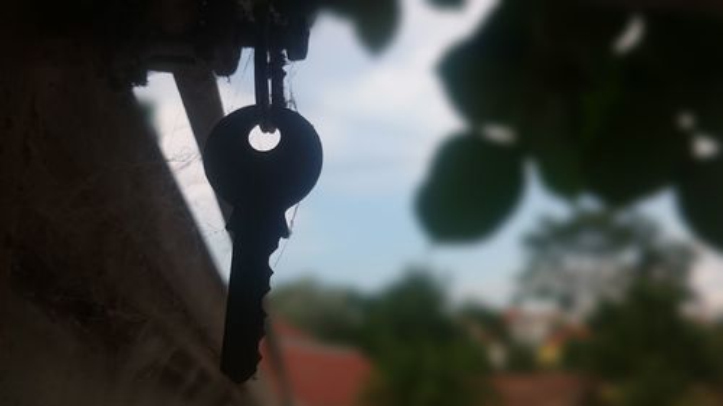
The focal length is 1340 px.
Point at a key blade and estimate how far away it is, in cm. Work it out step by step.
Location: (247, 298)
Endpoints: (236, 382), (256, 227)
Span in pixels = √((256 - 236)² + (382 - 227)²) = 156 px
Actual span ≈ 3.1 cm
Depth = focal length · actual span / span in pixels = 1340 · 3.1 / 156 = 26.6 cm
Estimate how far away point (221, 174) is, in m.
0.273
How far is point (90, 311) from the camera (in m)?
0.282
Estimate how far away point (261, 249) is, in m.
0.268
